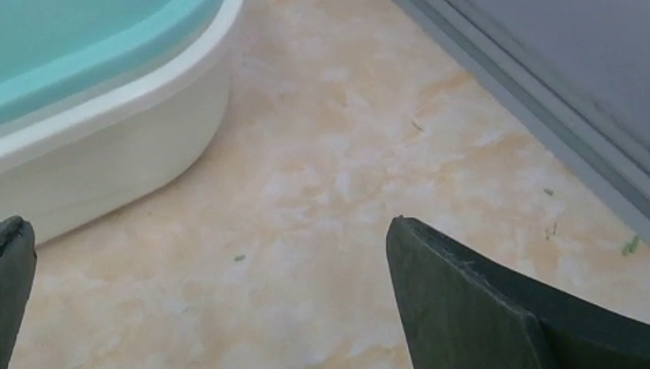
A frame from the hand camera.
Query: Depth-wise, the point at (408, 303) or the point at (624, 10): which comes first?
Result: point at (408, 303)
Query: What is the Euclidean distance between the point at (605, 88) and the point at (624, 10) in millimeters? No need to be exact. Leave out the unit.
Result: 48
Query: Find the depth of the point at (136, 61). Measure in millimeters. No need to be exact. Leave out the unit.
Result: 222
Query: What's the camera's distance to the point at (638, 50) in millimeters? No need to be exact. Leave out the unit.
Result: 342
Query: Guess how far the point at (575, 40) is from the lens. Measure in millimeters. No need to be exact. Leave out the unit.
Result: 377
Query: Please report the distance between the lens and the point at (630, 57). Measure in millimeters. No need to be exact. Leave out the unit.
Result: 348
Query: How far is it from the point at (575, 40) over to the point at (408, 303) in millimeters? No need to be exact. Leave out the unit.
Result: 292
